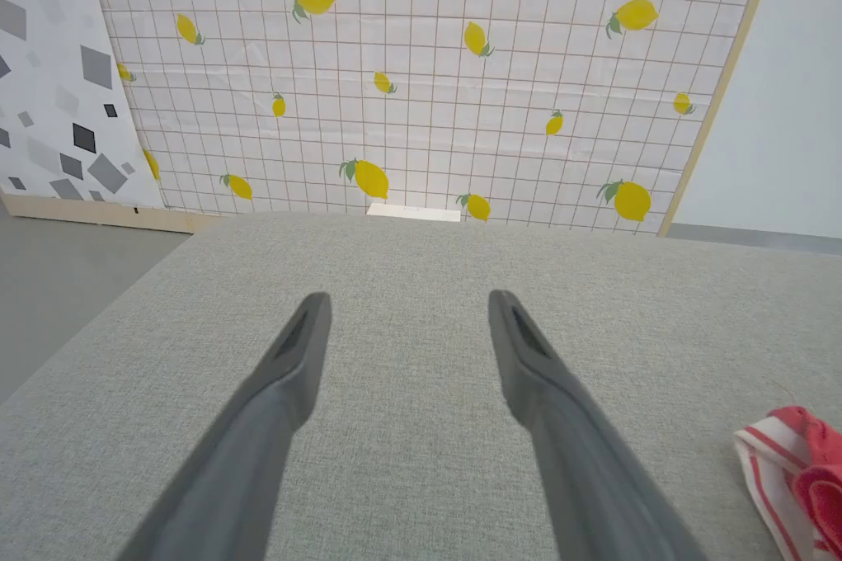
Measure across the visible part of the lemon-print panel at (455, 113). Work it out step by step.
Physical span: about 128.7 cm
Opposite edges: (132, 113), (714, 113)
Apparent span = 714 - 132 = 582 px
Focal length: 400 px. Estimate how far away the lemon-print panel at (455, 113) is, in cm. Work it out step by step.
Distance = focal length * physical span / apparent span = 400 * 128.7 / 582 = 88.5 cm
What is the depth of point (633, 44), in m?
0.73
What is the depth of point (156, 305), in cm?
33.4
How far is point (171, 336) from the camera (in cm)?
29.8
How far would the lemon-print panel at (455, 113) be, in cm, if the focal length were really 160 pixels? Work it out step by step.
Distance = focal length * physical span / apparent span = 160 * 128.7 / 582 = 35.4 cm
